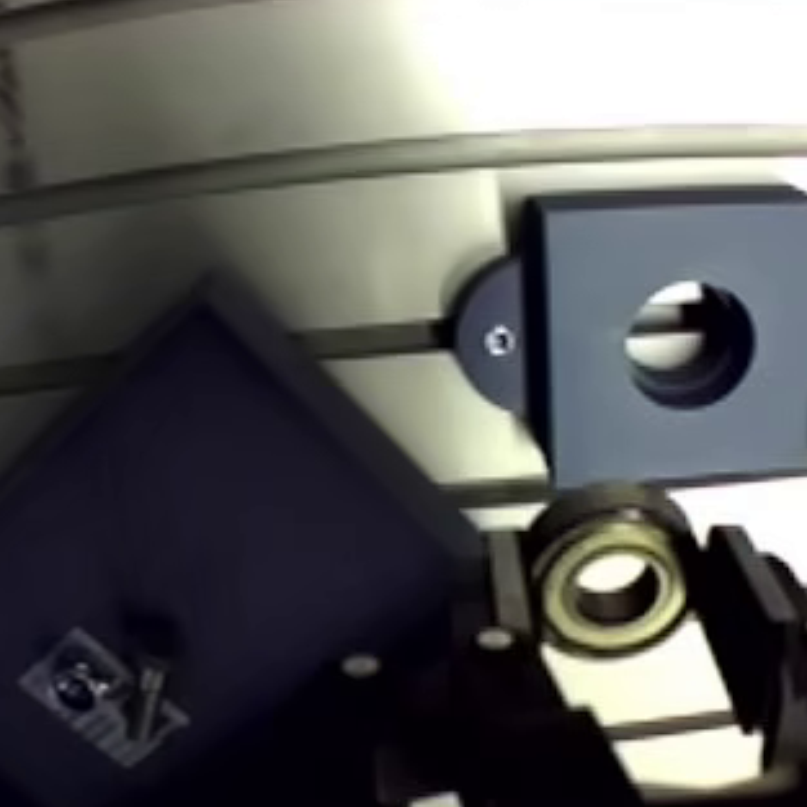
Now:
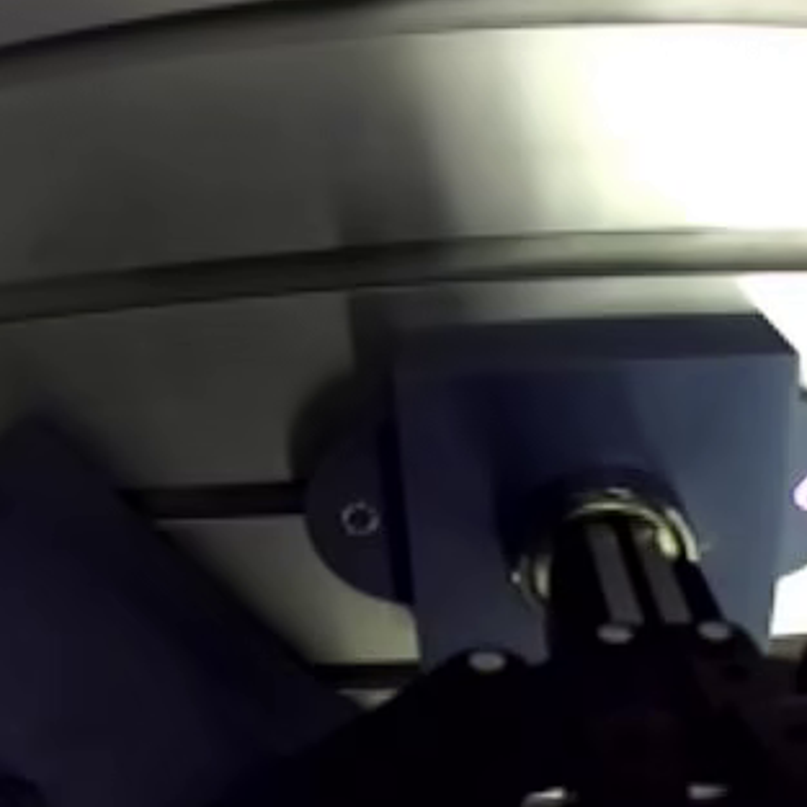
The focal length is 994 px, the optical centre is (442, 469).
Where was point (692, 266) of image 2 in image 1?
[734, 152]
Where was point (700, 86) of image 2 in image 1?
[739, 20]
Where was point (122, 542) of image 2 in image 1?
[301, 368]
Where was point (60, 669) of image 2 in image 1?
[216, 503]
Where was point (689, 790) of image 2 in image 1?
on the gripper
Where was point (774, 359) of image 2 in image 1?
out of view
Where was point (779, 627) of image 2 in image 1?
out of view
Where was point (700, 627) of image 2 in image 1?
on the gripper
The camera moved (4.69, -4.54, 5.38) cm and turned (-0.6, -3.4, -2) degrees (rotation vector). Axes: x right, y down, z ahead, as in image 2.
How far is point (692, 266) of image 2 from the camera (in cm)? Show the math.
Same point in image 1: (734, 152)
Lens distortion: too large to triangulate
Estimated depth ~ 19.3 cm
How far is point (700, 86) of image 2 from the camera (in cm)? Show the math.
Same point in image 1: (739, 20)
Lens distortion: too large to triangulate
Estimated depth ~ 17.3 cm
